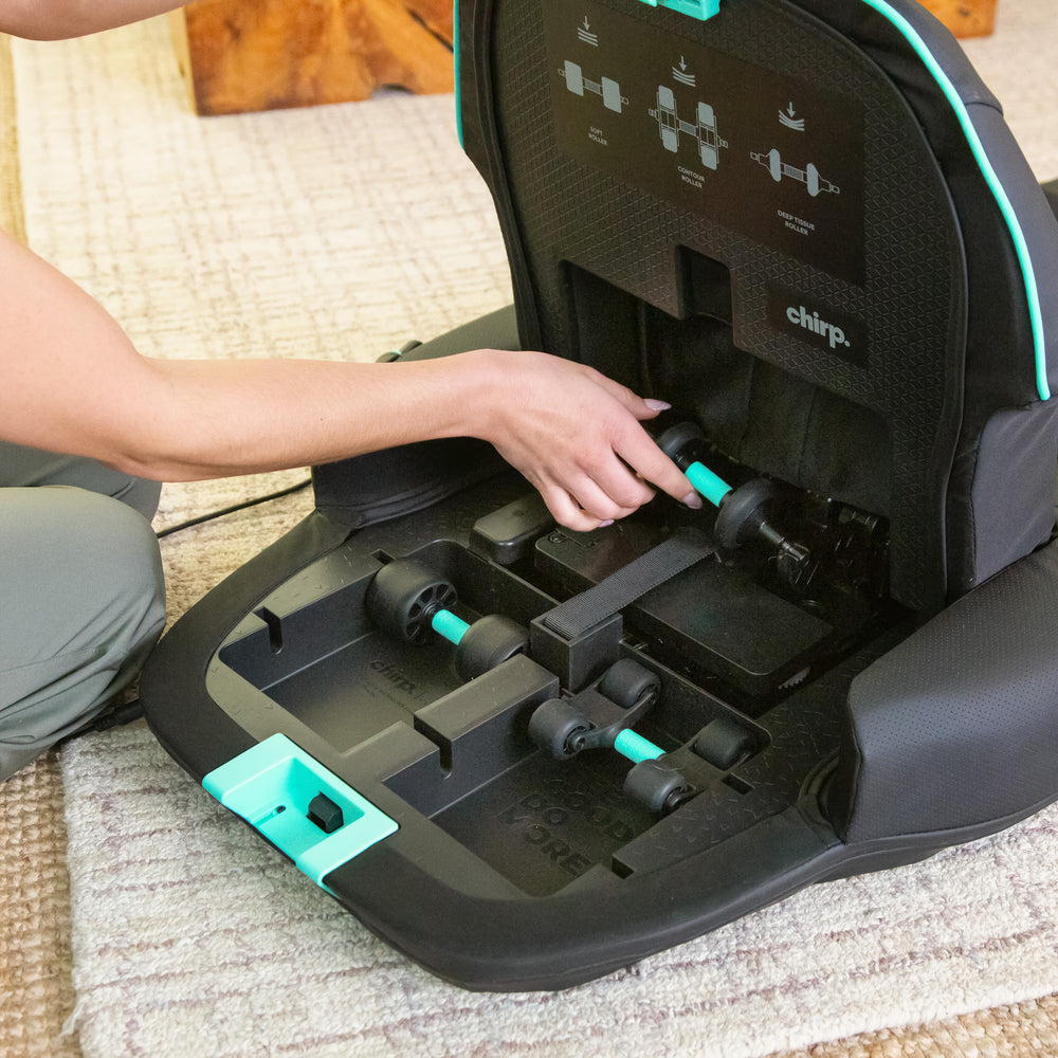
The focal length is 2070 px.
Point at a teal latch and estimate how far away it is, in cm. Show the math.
Location: (299, 806)
Opposite edges: (223, 764), (369, 846)
Size in the image = √((369 − 223)² + (846 − 764)²) = 167 px
True size ≈ 9.2 cm
Distance from the camera = focal length × true size ÷ size in the image = 2070 × 9.2 ÷ 167 = 114.0 cm
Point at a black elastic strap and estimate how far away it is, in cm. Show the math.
Location: (626, 586)
Opposite edges: (550, 628), (703, 540)
Size in the image = √((703 − 550)² + (628 − 540)²) = 177 px
True size ≈ 10.4 cm
Distance from the camera = focal length × true size ÷ size in the image = 2070 × 10.4 ÷ 177 = 121.6 cm
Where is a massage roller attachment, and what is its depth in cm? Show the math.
Location: (430, 607)
Opposite edges: (372, 580), (512, 656)
Size in the image = √((512 − 372)² + (656 − 580)²) = 159 px
True size ≈ 9.6 cm
Distance from the camera = focal length × true size ÷ size in the image = 2070 × 9.6 ÷ 159 = 125.0 cm
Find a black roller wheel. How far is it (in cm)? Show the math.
Location: (407, 598)
Opposite edges: (367, 612), (451, 583)
Size in the image = √((451 − 367)² + (612 − 583)²) = 89 px
True size ≈ 5.4 cm
Distance from the camera = focal length × true size ÷ size in the image = 2070 × 5.4 ÷ 89 = 125.6 cm
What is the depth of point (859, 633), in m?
1.215
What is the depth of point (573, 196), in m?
1.213
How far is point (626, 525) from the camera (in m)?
1.293
